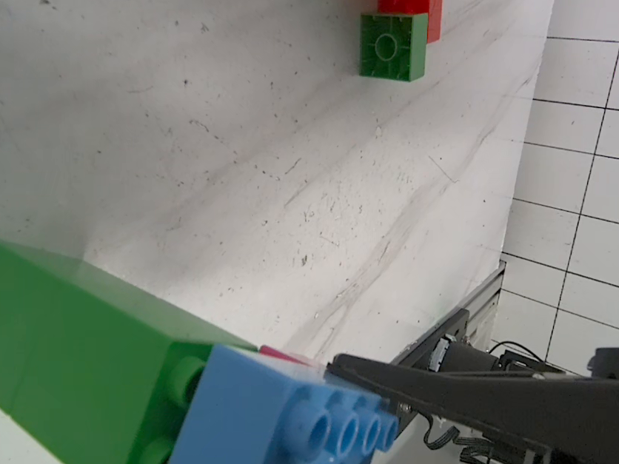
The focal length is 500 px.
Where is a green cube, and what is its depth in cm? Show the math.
Position in the image: (395, 35)
Edges: (361, 46), (426, 48)
Size in the image = √((426 - 361)² + (48 - 46)²) = 65 px
Actual size ≈ 3.6 cm
Distance from the camera = focal length × actual size / size in the image = 500 × 3.6 / 65 = 27.7 cm
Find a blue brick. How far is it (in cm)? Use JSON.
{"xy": [280, 430], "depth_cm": 9.0}
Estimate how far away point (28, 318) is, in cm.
12.0
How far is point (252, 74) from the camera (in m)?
0.211
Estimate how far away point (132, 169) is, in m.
0.171
